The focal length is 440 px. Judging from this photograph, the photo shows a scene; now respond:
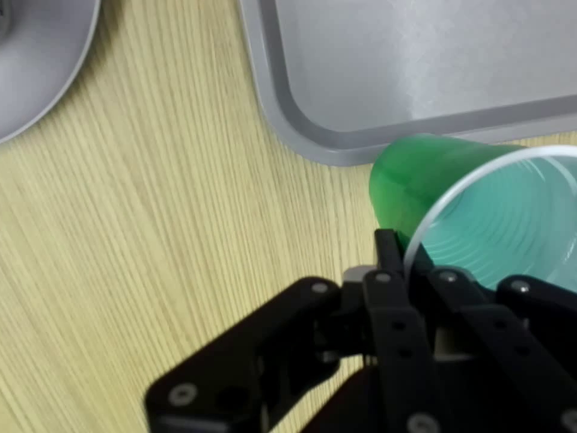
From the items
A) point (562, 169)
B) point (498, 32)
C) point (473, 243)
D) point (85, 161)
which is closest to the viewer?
point (562, 169)

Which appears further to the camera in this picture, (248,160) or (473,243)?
(248,160)

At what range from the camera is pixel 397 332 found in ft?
0.302

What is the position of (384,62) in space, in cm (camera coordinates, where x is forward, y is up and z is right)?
(27.6, 9.9, 6.2)

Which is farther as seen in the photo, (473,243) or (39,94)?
(39,94)

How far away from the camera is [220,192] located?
0.314 m

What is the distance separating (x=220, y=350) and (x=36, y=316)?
319mm

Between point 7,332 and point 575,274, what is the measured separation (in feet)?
1.288

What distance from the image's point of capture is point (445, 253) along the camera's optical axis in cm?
23.5

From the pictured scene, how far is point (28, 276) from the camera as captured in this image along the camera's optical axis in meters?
0.340

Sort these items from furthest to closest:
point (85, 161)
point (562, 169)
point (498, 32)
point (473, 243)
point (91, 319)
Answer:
point (91, 319)
point (85, 161)
point (498, 32)
point (473, 243)
point (562, 169)

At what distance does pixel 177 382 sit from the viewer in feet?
0.288

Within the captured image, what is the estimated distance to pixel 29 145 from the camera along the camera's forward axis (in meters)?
0.297

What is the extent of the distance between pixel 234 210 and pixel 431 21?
181mm

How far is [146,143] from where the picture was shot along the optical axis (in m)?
0.298

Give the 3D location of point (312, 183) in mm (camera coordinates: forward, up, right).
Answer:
(313, 24, 18)

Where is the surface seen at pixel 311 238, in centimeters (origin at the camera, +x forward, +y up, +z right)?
(33.2, -1.7, 1.7)

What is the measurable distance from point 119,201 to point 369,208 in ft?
0.585

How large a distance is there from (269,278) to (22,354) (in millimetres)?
212

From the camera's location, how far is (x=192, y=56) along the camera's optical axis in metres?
0.275

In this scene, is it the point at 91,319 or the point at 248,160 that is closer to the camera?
the point at 248,160

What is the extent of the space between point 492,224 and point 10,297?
0.345m

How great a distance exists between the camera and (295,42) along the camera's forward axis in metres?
0.270
